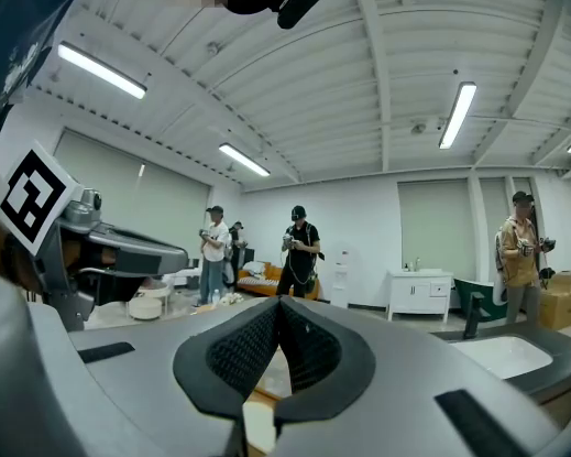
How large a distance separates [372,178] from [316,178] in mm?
1172

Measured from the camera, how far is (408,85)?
1195 millimetres

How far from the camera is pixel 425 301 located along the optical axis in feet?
6.723

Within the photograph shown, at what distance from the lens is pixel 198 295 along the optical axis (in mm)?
2982

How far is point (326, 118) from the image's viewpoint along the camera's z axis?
6.406 ft

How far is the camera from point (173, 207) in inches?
127.23

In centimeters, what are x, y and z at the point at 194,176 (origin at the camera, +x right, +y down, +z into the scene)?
(-211.3, -118.2, 344.2)

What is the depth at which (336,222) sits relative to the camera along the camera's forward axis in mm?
3340

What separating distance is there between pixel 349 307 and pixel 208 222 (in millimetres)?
3680

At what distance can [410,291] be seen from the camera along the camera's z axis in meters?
2.181

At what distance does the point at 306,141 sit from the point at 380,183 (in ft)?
5.569

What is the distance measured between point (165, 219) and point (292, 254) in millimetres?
2869

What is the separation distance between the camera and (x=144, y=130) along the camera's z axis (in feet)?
6.928

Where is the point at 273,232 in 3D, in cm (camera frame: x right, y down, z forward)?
(-29.2, 11.0, 404.3)

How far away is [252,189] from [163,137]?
253.1 cm

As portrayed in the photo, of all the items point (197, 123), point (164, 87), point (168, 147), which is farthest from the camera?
point (168, 147)

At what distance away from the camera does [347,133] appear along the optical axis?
221.9cm

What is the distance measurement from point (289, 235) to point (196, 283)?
2798mm

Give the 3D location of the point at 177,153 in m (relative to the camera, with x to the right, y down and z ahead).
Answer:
(-2.322, -1.592, 2.992)

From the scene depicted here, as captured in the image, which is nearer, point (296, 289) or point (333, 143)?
point (296, 289)

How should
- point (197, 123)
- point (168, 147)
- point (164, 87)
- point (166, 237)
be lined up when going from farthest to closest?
point (166, 237), point (168, 147), point (197, 123), point (164, 87)

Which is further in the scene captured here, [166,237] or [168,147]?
[166,237]

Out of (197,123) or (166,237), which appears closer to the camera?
(197,123)
